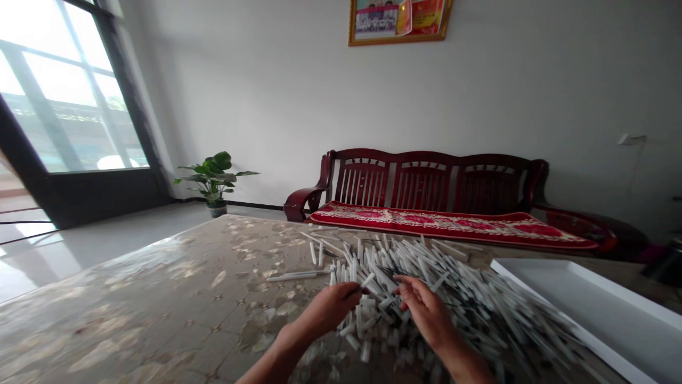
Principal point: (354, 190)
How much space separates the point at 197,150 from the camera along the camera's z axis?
177.2cm

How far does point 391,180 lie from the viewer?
146.5 centimetres

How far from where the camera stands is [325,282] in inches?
16.91

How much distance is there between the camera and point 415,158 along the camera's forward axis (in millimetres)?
1422

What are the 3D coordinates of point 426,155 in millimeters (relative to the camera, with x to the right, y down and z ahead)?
(605, -384, 1406)

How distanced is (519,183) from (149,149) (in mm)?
3768

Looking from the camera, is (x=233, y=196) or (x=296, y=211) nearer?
(x=296, y=211)

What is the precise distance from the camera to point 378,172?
1.487 metres

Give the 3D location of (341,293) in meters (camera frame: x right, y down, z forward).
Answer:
(-0.023, 0.242, 0.295)

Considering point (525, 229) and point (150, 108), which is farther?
point (150, 108)

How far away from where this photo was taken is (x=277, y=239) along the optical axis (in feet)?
2.019

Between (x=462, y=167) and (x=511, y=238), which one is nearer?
(x=511, y=238)

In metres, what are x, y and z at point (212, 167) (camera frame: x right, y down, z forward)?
(-1.443, -0.298, 1.705)

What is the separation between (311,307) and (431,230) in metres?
0.860

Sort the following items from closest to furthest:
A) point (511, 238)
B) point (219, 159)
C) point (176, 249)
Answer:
point (176, 249)
point (511, 238)
point (219, 159)

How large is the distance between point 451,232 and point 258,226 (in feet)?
3.249

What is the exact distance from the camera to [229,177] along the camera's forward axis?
142.2 cm

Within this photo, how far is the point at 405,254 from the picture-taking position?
53.0 centimetres

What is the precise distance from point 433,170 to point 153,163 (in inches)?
124.10

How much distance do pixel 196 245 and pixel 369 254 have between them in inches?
22.81

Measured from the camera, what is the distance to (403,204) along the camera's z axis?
1.450 meters

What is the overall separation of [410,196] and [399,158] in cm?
44.3

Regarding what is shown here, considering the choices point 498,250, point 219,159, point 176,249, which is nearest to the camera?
point 176,249
